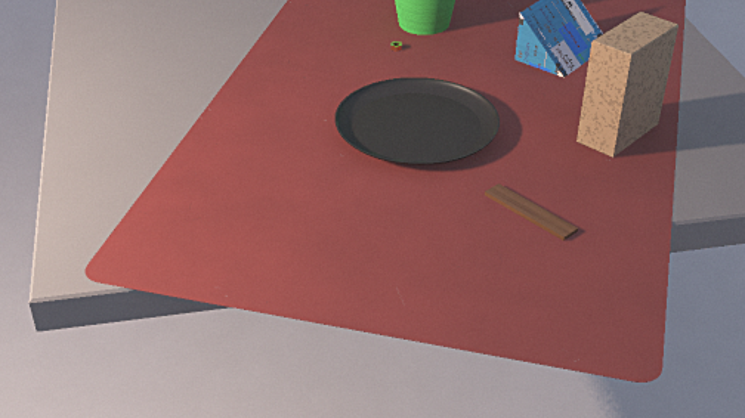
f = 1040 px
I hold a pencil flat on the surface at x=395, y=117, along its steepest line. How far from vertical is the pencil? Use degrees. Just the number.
90
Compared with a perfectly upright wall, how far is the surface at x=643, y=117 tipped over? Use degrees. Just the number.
0
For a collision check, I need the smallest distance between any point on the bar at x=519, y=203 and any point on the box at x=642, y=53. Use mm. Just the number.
94
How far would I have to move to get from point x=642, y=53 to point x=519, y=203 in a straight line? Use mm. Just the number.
147
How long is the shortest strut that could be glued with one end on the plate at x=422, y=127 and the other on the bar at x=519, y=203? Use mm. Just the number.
36
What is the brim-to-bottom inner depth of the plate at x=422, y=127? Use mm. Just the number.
8
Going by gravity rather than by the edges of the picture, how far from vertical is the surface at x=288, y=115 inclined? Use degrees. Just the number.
90
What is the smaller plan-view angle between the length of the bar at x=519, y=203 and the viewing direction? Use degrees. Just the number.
43
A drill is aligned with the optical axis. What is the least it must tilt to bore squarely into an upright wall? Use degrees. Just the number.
36
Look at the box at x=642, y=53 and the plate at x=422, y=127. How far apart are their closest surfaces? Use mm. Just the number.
63
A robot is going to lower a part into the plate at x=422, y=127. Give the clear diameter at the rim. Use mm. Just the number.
132
